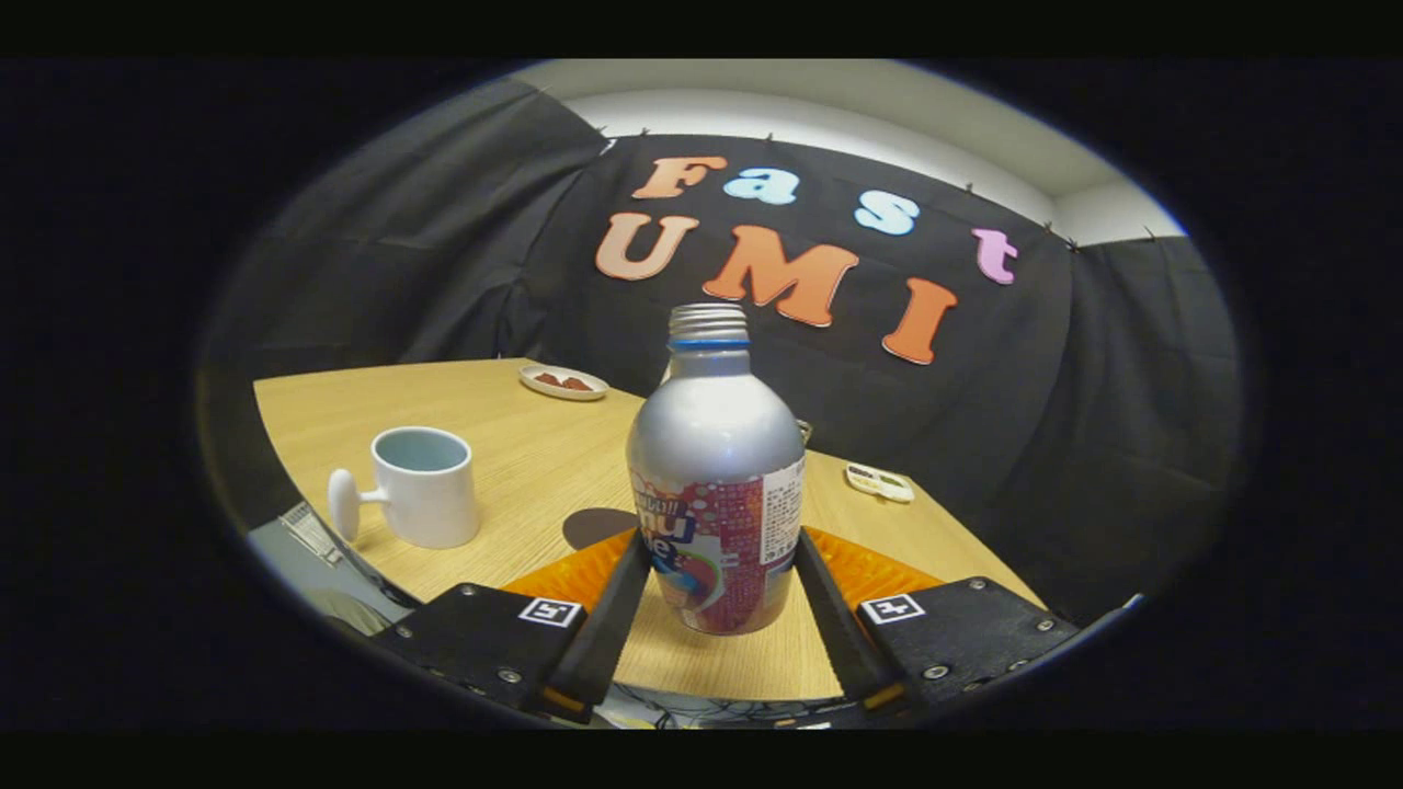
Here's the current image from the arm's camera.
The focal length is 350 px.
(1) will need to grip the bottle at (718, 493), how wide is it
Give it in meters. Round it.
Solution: 0.06 m
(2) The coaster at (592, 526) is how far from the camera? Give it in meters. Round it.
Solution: 0.31 m
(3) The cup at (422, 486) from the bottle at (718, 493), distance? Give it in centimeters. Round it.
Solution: 19 cm
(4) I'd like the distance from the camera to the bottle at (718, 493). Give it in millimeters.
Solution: 108 mm
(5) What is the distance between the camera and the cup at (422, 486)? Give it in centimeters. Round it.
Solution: 16 cm
